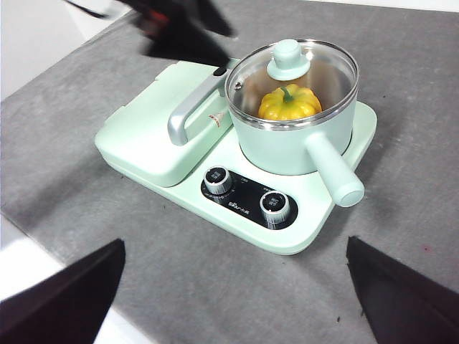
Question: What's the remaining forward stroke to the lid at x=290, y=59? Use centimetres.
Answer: 26.4

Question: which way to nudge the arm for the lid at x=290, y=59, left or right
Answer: right

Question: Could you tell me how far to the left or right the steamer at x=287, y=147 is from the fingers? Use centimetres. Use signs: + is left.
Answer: -5.9

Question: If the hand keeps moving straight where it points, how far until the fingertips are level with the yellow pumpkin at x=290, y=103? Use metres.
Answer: 0.313

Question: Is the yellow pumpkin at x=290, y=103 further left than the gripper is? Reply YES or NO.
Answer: NO

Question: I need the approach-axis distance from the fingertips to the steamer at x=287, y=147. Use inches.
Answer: 9.7

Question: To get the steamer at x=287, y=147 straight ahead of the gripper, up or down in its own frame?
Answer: down

